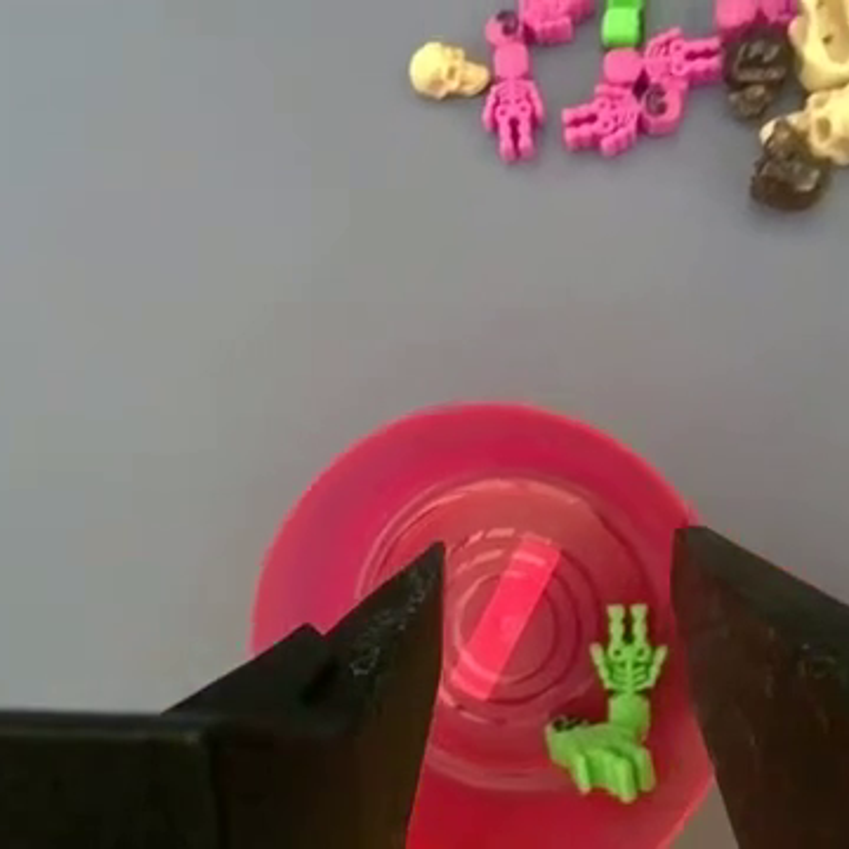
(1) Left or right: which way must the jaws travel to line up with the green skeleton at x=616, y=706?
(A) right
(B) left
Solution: A
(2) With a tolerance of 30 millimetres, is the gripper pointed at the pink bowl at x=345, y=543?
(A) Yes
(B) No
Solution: B
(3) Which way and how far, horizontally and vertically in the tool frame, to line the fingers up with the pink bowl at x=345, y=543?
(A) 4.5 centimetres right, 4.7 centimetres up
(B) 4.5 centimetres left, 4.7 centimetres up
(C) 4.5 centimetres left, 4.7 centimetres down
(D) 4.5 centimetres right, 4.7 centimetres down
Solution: C
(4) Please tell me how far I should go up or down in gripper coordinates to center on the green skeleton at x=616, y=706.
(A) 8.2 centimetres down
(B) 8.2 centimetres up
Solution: A
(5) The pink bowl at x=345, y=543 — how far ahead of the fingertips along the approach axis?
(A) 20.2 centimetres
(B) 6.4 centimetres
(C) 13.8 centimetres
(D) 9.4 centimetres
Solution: D
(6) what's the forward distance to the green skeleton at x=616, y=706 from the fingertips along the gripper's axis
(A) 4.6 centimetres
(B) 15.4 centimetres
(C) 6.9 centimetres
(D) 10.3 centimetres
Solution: C
